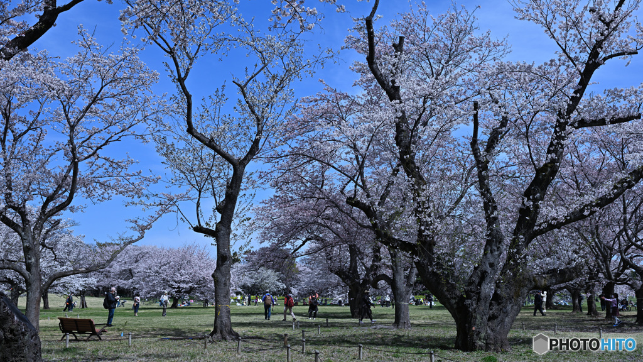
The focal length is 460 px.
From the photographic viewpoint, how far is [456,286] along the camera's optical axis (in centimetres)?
1293

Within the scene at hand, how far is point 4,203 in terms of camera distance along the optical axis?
57.1 feet

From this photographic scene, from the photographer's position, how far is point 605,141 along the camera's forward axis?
18.1m

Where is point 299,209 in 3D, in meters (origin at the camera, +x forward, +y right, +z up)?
(23.78, -1.16, -1.48)

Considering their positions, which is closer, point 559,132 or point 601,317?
point 559,132

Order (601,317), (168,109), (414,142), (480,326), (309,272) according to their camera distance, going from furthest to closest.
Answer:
(309,272) > (601,317) > (168,109) > (414,142) > (480,326)

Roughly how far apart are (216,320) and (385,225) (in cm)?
617

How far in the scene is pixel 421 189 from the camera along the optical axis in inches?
526

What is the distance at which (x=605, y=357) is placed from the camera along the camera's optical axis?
1170 centimetres

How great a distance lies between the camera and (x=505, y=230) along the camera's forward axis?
1769cm

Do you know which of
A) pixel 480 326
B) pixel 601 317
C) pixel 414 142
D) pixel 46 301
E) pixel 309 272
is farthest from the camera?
pixel 309 272

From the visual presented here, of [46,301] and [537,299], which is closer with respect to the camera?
[537,299]

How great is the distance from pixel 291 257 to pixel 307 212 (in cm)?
257

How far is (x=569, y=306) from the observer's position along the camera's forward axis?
58812mm

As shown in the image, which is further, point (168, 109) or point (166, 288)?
point (166, 288)

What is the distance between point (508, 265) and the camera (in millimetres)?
13086

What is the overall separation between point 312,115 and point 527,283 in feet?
35.3

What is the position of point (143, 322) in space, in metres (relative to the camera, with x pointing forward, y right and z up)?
(25.81, -10.03, -7.98)

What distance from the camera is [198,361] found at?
33.3 ft

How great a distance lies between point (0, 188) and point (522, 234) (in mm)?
17582

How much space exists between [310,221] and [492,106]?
1080cm

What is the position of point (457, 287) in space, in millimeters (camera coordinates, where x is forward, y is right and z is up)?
(12922, 3833, -3001)

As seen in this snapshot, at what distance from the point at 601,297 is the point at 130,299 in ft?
216
